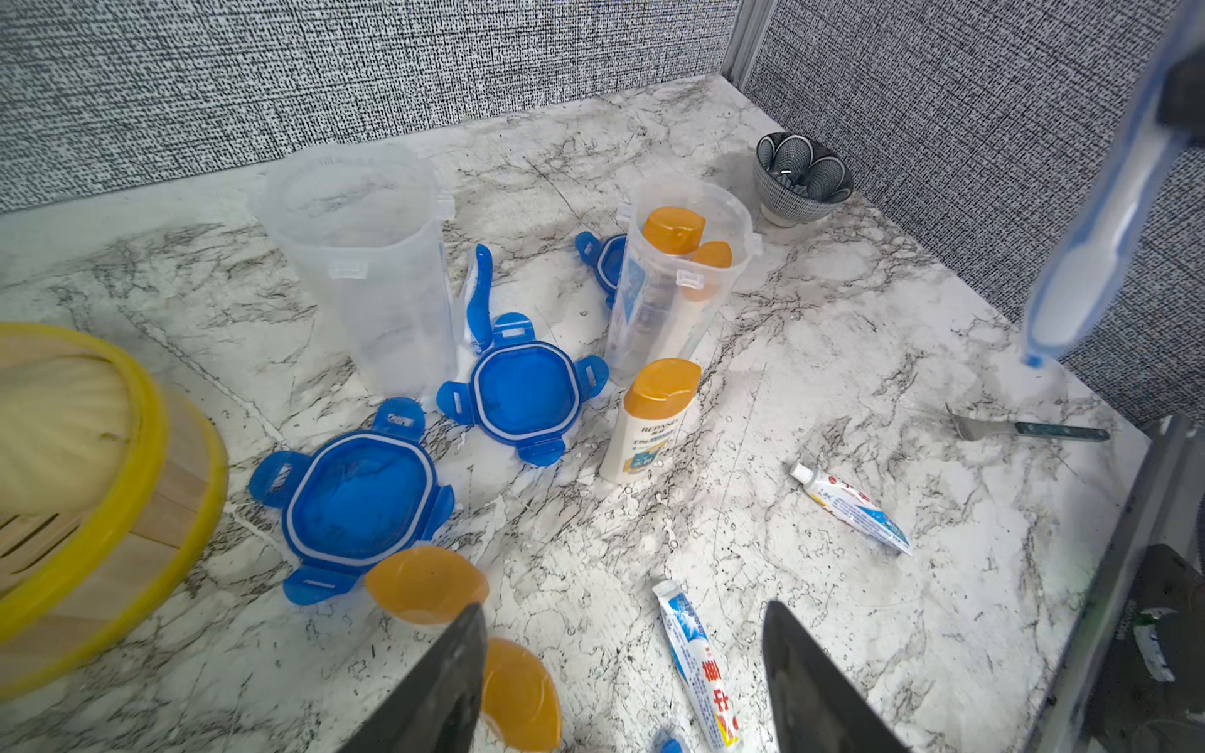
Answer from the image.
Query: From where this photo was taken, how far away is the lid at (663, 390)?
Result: around 212 mm
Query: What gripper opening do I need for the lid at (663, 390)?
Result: around 31 mm
